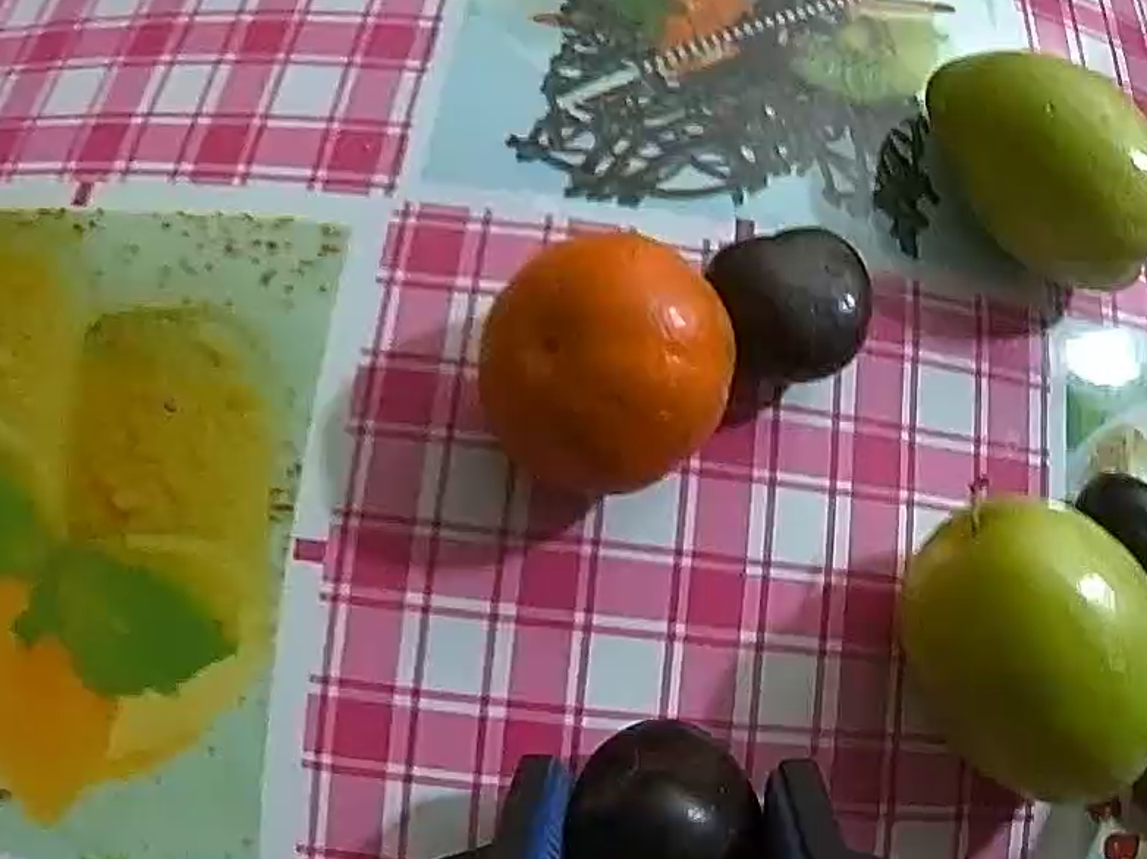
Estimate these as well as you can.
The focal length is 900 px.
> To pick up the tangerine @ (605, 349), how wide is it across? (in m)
0.04 m.
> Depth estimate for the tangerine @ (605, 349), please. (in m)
0.12 m.
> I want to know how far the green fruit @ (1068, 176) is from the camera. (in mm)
132 mm.
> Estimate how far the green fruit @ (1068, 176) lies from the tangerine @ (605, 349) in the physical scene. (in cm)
9 cm.
